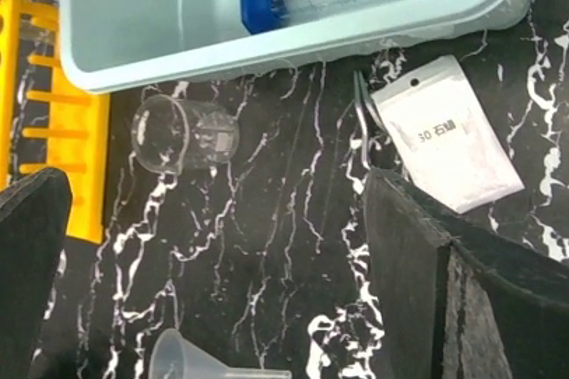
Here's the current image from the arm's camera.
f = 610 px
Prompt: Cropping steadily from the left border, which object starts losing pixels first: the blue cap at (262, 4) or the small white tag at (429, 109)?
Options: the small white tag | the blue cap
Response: the blue cap

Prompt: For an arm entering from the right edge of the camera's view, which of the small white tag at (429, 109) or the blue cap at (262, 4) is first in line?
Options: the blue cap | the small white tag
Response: the small white tag

